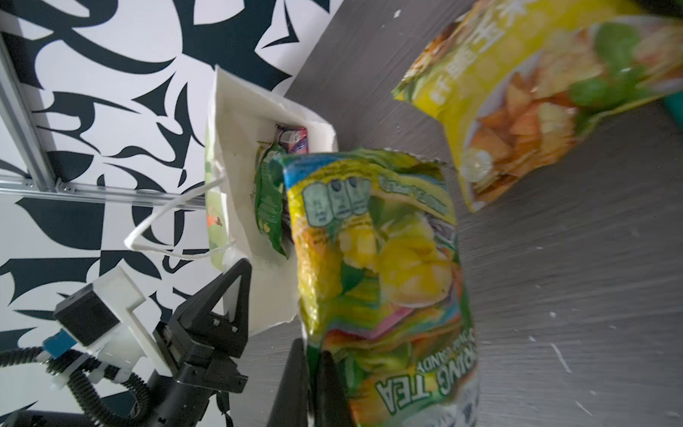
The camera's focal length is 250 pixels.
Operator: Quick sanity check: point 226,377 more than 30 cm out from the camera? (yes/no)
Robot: No.
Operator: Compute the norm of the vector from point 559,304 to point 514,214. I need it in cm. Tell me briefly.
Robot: approx 6.1 cm
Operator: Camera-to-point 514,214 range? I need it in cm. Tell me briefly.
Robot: Depth: 19.8 cm.
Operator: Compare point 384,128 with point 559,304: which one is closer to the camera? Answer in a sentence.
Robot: Point 559,304 is nearer.
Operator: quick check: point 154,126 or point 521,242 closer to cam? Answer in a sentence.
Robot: The nearer one is point 521,242.
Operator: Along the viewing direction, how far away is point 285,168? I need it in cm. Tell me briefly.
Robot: Roughly 8.5 cm from the viewpoint.
